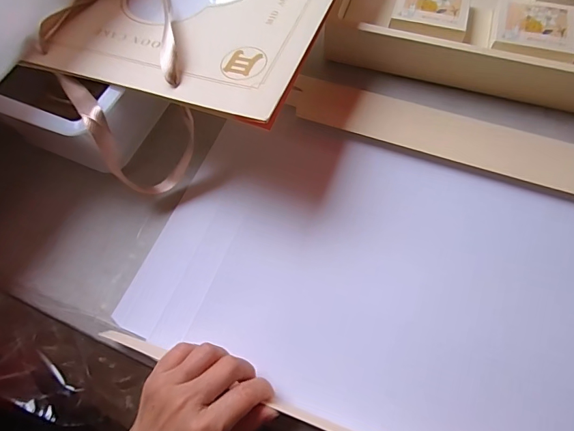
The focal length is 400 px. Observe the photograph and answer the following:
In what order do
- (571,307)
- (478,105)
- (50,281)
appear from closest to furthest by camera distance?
1. (571,307)
2. (50,281)
3. (478,105)

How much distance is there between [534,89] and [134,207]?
47.2 cm

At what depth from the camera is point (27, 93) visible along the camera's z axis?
42.3 cm

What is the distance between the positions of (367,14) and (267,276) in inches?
14.21

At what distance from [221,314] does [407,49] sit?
0.371 metres

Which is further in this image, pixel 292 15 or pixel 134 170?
pixel 134 170

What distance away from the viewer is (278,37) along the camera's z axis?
0.382 m

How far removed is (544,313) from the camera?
14.47 inches

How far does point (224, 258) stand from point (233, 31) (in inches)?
9.00

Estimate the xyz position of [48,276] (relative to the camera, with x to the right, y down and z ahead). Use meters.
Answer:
(-0.239, 0.060, 0.402)

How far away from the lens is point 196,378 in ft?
0.993

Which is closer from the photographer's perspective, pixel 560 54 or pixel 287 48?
pixel 287 48

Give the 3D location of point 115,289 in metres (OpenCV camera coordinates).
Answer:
(-0.168, 0.071, 0.391)

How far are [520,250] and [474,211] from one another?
5.4 centimetres

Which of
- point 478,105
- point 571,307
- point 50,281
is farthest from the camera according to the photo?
point 478,105

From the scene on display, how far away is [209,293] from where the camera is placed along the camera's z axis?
0.385 meters

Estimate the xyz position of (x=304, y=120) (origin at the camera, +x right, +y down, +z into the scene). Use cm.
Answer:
(1.9, -11.1, 46.0)

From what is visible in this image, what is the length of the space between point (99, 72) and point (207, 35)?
4.30 inches

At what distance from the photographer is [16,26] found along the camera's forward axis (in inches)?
14.96

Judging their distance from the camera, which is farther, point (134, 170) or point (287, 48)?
point (134, 170)

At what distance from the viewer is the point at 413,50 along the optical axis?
0.474 meters

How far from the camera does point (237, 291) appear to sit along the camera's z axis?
394 mm

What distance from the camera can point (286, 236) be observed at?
414 mm
